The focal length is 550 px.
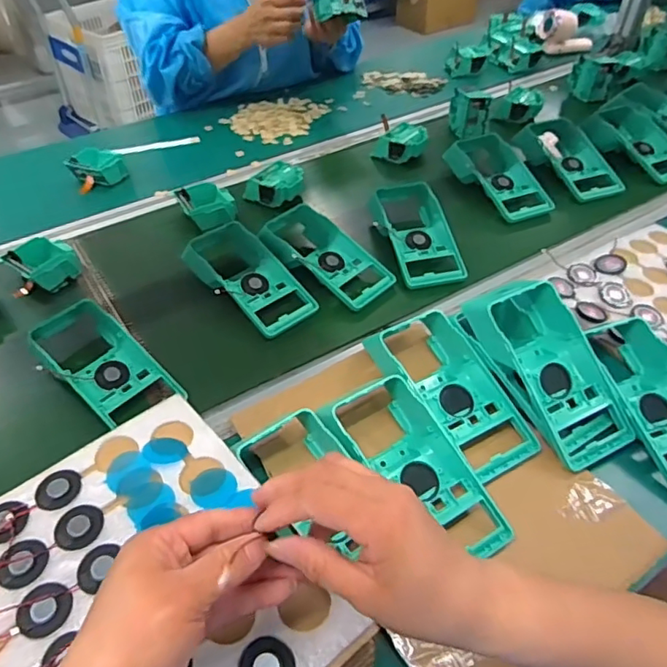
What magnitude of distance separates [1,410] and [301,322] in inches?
13.96

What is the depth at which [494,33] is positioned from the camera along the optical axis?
1.374 metres

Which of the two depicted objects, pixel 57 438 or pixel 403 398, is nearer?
pixel 403 398

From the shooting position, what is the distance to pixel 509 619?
27.8 centimetres

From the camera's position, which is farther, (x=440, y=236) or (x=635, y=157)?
(x=635, y=157)

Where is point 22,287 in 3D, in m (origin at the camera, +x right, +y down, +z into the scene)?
(-0.412, -0.060, 0.701)

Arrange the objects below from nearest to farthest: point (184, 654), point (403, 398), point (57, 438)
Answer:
point (184, 654) → point (403, 398) → point (57, 438)

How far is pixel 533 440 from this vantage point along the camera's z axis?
534 mm

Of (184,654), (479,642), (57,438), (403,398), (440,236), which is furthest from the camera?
(440,236)

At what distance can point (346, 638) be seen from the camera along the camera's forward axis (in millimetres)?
338

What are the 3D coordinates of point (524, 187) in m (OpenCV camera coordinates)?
(0.288, -0.222, 0.878)

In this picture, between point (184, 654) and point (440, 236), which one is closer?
point (184, 654)

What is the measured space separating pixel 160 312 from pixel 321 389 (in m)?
0.243

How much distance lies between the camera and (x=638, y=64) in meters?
1.251

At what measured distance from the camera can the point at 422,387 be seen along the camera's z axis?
1.880 feet

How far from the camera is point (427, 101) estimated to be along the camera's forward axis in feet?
3.861

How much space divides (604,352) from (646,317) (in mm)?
72

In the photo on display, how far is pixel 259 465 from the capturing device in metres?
0.506

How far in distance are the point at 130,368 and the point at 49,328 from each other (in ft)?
0.326

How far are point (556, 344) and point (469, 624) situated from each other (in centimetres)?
35.8

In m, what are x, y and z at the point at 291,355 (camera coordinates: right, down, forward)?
(-0.053, 0.027, 0.641)

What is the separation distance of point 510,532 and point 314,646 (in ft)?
0.683

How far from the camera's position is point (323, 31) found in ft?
3.501
